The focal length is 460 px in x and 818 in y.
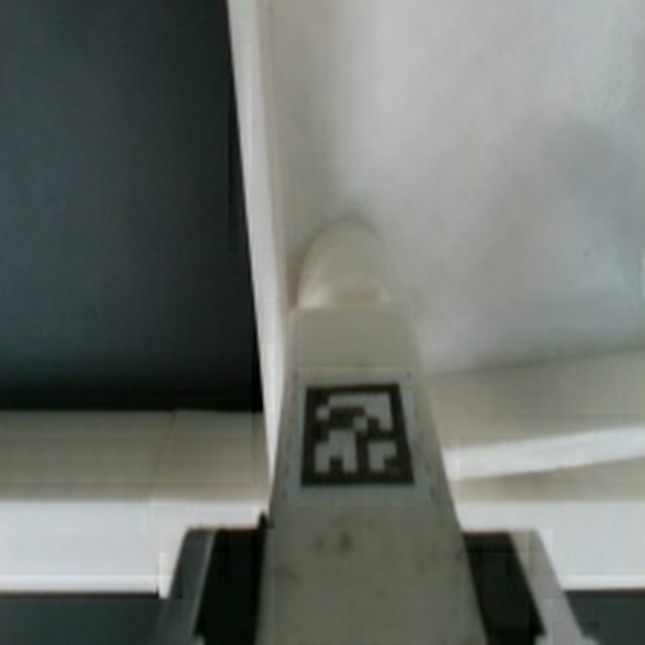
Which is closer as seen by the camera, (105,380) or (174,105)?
(174,105)

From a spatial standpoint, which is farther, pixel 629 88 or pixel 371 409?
pixel 629 88

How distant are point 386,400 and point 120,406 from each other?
0.387 ft

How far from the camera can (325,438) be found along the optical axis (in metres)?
0.079

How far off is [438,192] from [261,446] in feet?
0.247

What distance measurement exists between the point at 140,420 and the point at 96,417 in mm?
16

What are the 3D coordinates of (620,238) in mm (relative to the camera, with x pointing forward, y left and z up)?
(151, -99, 16)

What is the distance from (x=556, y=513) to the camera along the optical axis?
5.71 inches

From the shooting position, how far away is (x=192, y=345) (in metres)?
0.161

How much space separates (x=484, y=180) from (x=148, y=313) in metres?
0.115

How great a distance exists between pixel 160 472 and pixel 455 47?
0.118 m

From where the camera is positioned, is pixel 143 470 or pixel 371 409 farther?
pixel 143 470

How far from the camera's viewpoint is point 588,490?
0.476 feet

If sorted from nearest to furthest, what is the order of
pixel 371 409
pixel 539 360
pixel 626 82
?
1. pixel 371 409
2. pixel 626 82
3. pixel 539 360

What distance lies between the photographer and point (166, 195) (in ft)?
0.484

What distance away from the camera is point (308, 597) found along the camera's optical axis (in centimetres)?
6.2

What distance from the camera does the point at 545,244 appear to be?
15.2 cm

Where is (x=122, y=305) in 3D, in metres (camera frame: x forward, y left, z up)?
(0.157, 0.068, 0.003)

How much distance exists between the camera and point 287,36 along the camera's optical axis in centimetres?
13.5

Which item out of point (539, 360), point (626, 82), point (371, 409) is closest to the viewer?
point (371, 409)

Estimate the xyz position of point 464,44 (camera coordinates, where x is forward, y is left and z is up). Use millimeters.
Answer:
(136, -42, 47)

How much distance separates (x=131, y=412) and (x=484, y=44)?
13.7 cm

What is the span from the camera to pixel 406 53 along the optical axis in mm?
137
